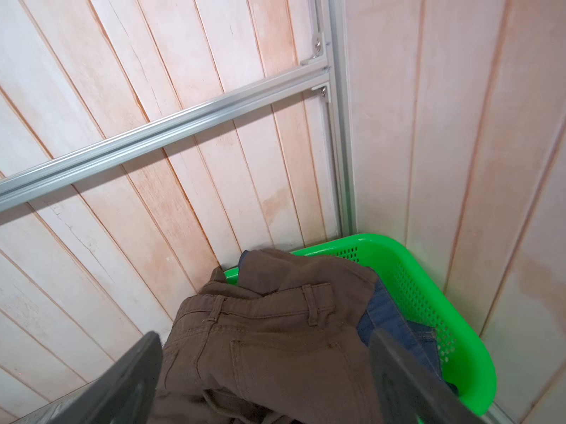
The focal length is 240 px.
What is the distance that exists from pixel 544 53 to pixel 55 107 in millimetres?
493

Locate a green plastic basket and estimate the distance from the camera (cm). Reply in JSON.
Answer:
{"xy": [414, 286], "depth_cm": 38.0}

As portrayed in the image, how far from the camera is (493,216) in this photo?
27.0 cm

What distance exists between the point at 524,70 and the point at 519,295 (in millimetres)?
213

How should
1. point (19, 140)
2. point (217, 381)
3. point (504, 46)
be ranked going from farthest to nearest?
point (19, 140) → point (217, 381) → point (504, 46)

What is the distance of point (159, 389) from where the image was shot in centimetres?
28.0

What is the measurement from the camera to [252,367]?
0.259 metres

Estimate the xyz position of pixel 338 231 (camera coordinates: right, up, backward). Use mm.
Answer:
(124, -42, -560)

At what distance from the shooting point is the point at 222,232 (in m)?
0.456

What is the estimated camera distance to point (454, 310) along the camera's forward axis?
325 mm

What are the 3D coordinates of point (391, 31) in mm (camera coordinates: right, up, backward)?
(124, 195, -282)

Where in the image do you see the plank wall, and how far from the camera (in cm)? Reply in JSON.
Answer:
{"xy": [473, 147], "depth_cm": 25.9}

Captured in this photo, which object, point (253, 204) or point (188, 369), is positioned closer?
point (188, 369)

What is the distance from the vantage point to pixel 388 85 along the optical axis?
0.316 metres

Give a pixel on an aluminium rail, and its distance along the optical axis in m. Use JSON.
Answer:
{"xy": [123, 154], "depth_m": 0.299}

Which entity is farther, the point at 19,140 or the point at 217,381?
the point at 19,140

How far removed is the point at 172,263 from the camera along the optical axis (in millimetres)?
442

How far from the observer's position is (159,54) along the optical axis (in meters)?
0.301

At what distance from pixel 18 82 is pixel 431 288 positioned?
587 millimetres

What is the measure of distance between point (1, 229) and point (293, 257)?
0.448 m
